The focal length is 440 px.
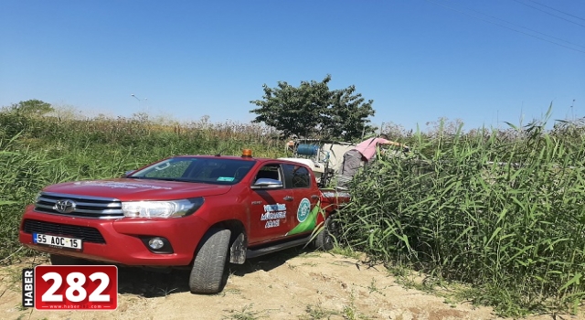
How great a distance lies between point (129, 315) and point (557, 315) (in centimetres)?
398

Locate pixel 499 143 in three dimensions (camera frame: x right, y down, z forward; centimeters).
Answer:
(259, -21, 548)

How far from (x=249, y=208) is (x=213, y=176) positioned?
66 centimetres

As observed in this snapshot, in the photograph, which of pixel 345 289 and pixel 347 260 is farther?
pixel 347 260

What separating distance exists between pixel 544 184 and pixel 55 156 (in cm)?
975

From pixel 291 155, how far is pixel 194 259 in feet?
29.4

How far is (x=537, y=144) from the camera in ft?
17.0

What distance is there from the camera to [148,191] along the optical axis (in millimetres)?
4059

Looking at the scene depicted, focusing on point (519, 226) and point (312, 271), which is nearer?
point (519, 226)

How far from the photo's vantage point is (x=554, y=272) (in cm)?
437

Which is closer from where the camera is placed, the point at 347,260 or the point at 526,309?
the point at 526,309

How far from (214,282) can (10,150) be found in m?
4.57

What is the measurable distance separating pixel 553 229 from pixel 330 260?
2741mm

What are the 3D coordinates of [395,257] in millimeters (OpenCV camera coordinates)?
(1376, 1303, 5855)

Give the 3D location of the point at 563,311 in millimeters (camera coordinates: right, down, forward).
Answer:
(2688, 1500, 4340)

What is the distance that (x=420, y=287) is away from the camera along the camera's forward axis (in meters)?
4.94

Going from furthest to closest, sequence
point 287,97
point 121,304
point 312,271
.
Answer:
1. point 287,97
2. point 312,271
3. point 121,304

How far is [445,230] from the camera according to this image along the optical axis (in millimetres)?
5199

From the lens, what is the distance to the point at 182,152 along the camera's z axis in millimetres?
13000

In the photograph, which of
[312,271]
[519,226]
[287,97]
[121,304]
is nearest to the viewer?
[121,304]

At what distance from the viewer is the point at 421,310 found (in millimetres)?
4371

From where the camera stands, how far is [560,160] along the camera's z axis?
489cm

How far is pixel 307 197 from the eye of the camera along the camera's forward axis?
618 centimetres
